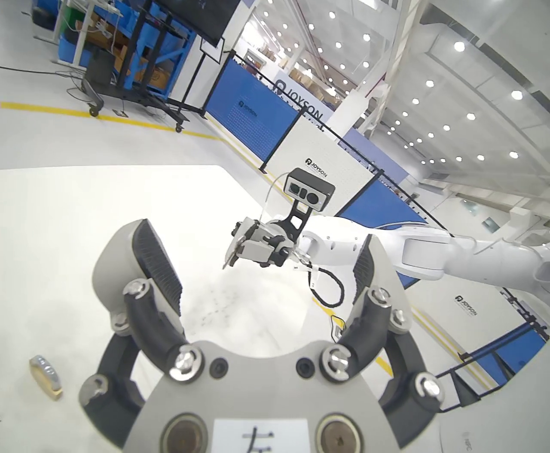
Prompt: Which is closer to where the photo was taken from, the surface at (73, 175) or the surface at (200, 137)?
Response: The surface at (73, 175)

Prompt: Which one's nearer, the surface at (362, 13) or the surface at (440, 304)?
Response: The surface at (440, 304)

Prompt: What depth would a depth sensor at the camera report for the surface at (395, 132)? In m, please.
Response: 6.05 meters

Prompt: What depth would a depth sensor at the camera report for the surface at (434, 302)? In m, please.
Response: 3.00 meters

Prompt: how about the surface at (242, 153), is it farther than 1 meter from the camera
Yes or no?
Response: Yes

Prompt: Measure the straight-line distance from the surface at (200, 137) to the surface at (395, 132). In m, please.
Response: 5.96 meters

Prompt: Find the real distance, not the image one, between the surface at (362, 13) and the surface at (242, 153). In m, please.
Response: 3.60 meters

